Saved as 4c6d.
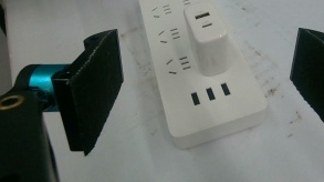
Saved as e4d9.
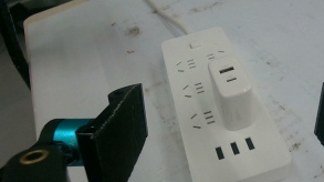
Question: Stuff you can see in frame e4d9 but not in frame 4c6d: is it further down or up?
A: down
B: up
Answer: B

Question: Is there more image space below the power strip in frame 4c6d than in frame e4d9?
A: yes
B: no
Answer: A

